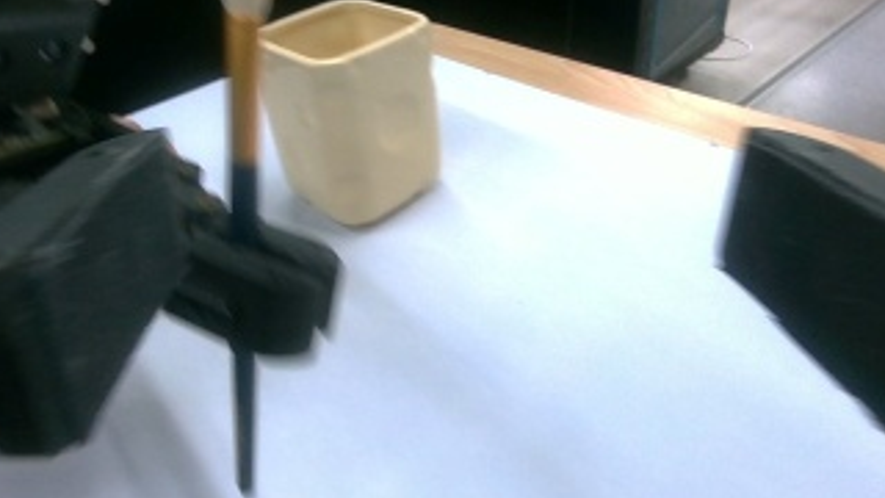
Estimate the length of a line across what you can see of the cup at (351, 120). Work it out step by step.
True size ≈ 13.7 cm
Edge pixels: (339, 2), (362, 222)
Size in pixels = √((362 - 339)² + (222 - 2)²) = 221 px
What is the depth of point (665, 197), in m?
0.36
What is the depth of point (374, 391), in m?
0.27
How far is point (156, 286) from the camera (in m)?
0.08
